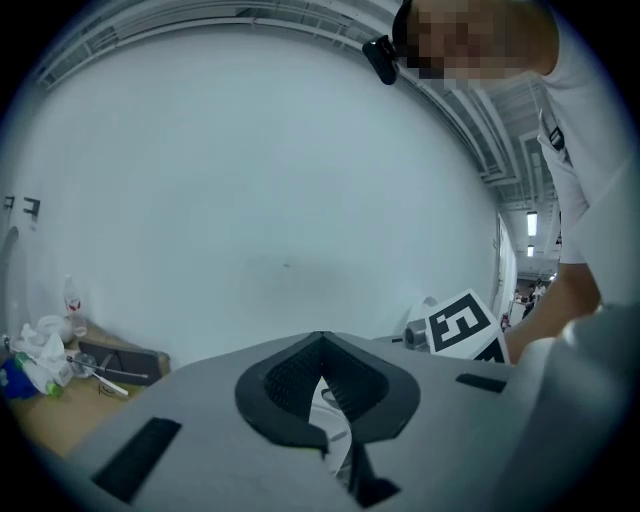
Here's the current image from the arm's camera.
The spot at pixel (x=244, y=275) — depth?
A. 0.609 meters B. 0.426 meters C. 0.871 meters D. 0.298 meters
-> B. 0.426 meters
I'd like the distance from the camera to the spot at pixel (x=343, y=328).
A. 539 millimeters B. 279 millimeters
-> A. 539 millimeters
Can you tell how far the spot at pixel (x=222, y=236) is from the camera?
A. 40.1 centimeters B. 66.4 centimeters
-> A. 40.1 centimeters
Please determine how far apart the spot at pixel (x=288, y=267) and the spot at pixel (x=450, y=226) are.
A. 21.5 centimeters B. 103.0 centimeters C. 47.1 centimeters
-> B. 103.0 centimeters
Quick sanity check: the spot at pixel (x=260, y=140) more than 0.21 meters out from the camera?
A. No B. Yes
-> B. Yes
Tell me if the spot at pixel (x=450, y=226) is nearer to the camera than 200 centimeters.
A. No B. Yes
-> B. Yes
